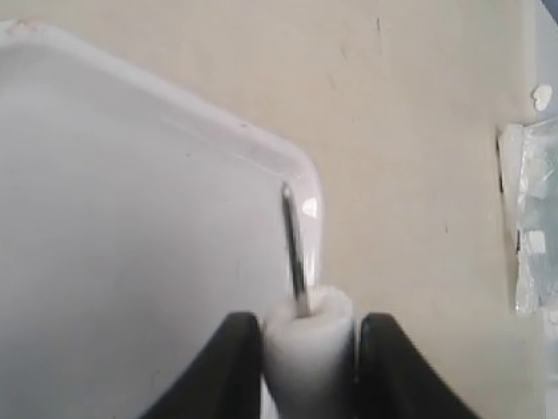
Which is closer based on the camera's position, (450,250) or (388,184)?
(388,184)

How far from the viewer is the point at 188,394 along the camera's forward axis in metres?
0.088

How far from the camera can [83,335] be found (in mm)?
206

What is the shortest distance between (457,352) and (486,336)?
9.3 cm

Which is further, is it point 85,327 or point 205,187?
point 205,187

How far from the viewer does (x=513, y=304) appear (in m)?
0.692

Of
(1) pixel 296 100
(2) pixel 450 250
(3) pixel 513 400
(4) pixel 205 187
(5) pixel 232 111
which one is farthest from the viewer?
(3) pixel 513 400

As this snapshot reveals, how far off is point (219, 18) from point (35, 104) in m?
0.105

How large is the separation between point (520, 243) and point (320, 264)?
41.3cm

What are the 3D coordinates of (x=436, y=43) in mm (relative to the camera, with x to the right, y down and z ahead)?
(126, -133, 519)

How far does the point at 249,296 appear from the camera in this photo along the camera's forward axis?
0.280 metres

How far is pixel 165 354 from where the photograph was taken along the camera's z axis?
9.30 inches

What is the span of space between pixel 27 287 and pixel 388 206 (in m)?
0.271

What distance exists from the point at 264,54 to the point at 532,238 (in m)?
0.501

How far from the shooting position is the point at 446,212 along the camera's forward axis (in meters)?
0.524

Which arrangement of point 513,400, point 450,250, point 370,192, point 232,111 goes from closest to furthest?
point 232,111 → point 370,192 → point 450,250 → point 513,400

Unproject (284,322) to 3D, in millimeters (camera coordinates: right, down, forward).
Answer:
(1, 21, 121)

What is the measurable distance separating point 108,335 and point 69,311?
0.059 ft

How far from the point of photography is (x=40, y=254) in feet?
0.637

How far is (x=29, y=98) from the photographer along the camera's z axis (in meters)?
0.192

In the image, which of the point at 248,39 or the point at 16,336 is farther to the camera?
the point at 248,39

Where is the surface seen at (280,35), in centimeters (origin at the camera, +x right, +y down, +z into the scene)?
(0.1, -8.5, 31.7)

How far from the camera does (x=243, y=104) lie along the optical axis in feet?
0.942
